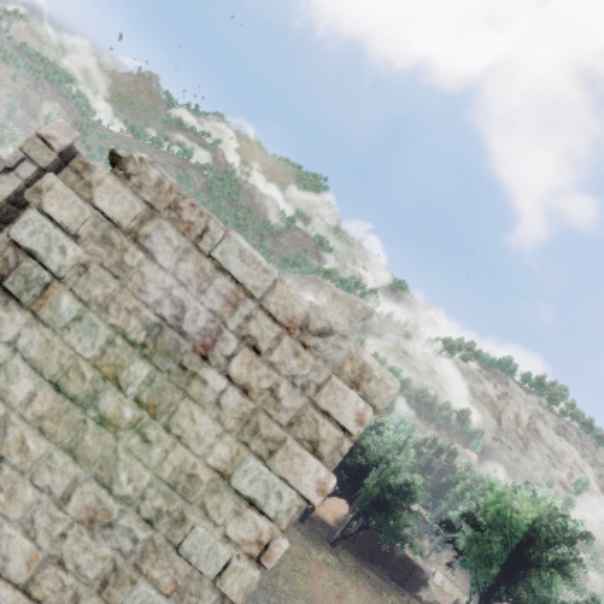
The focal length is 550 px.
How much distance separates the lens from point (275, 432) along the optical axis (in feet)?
21.1

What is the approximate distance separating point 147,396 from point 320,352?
198 cm

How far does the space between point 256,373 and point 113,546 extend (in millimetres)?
2295

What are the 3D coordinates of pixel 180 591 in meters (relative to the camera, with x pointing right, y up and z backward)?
(-1.34, -3.00, -6.24)

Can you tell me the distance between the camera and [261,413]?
6.38 meters

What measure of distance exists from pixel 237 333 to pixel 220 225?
4.02 feet

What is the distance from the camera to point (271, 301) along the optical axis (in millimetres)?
6322

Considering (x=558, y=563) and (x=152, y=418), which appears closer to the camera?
(x=152, y=418)

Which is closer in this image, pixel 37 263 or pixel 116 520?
pixel 37 263

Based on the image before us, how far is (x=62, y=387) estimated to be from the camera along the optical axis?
18.6ft

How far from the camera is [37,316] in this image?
554 centimetres

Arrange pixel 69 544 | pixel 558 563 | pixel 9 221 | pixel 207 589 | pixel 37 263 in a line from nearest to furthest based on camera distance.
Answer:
1. pixel 37 263
2. pixel 69 544
3. pixel 207 589
4. pixel 9 221
5. pixel 558 563

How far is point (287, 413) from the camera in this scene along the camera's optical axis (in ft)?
21.2

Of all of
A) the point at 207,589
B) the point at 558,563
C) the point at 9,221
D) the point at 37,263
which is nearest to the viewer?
the point at 37,263

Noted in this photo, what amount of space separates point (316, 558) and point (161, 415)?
124ft

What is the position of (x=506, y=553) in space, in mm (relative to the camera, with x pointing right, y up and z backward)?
(13425, -16581, -42987)

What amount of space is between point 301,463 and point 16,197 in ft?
22.2

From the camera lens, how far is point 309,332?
254 inches

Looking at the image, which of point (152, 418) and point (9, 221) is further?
point (9, 221)

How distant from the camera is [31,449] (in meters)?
5.64

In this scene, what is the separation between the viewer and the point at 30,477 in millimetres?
5661

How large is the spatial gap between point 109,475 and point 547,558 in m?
41.9

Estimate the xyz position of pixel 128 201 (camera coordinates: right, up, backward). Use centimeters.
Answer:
(-188, 109, -569)
